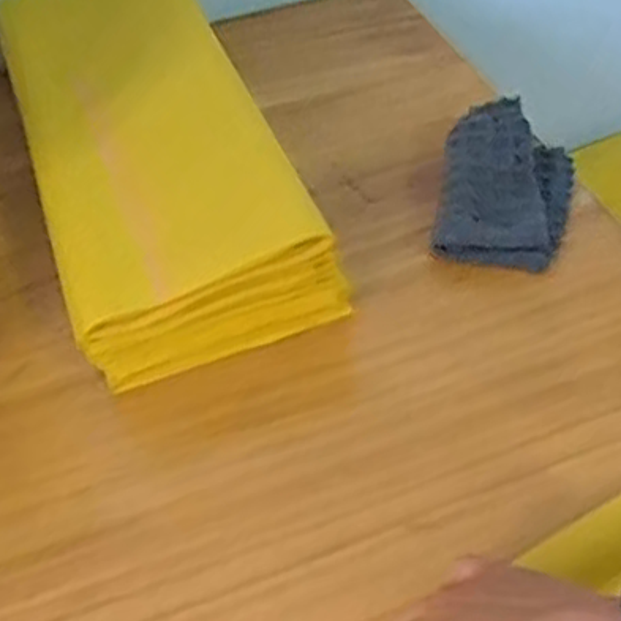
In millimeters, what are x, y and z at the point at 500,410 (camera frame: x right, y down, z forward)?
(88, 46, 421)

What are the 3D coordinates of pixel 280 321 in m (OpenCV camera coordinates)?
(-0.015, 0.005, 0.454)

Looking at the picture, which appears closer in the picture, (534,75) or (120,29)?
(120,29)

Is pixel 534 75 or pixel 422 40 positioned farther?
pixel 534 75

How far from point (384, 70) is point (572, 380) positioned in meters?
0.277

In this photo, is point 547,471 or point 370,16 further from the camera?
point 370,16

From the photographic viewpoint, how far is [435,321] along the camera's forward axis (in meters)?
0.468

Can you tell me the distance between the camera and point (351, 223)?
0.530 m

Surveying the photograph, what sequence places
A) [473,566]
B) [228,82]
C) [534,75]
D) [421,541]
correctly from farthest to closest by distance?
[534,75]
[228,82]
[421,541]
[473,566]

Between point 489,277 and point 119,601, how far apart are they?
0.791ft

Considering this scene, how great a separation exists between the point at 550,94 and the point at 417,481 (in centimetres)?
112.5

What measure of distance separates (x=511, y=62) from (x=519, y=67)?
1.4 cm

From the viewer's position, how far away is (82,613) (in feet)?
1.230

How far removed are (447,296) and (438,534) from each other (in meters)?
0.144

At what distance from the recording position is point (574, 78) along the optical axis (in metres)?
1.344

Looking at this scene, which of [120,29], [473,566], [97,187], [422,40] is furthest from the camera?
[422,40]

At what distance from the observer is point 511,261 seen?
1.561 feet

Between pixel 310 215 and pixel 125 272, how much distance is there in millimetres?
92

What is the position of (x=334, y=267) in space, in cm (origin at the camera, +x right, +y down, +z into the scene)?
(1.2, -2.1, 45.7)

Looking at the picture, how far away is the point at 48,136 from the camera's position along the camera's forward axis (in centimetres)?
50.9

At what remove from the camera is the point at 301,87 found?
613 millimetres

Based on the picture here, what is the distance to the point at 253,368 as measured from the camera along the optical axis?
1.486 feet

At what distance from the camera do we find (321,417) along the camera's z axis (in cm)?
43.0
